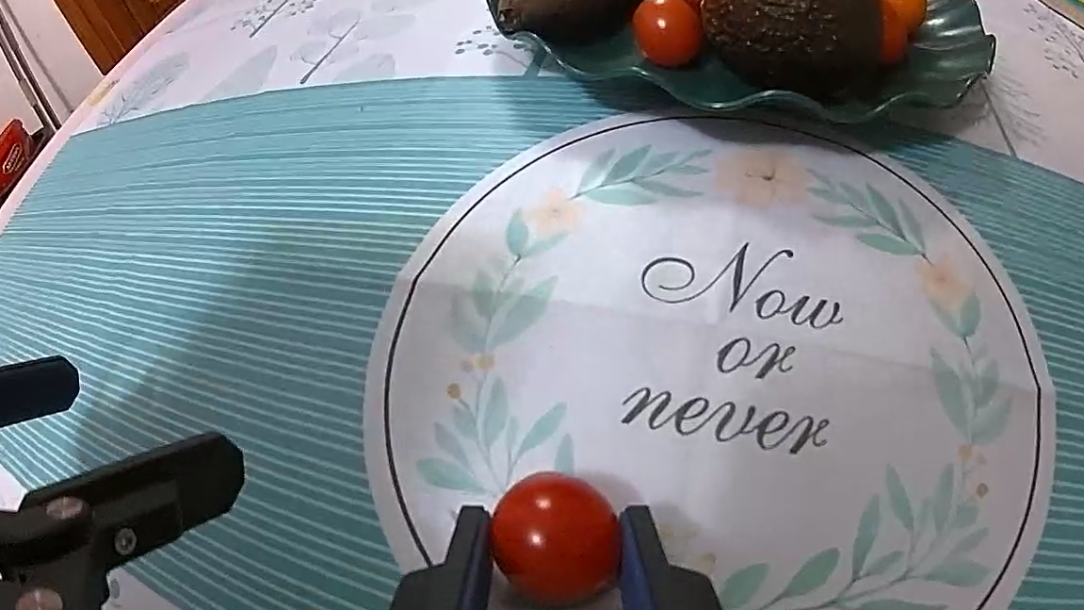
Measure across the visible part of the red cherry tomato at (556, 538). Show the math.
Physical size: about 2.9 cm
Edge pixels: (556, 472), (556, 606)
Size in the image = 606 - 472 = 134 px
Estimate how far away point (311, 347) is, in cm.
16.8
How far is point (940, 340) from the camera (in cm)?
13.9
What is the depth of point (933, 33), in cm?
19.1
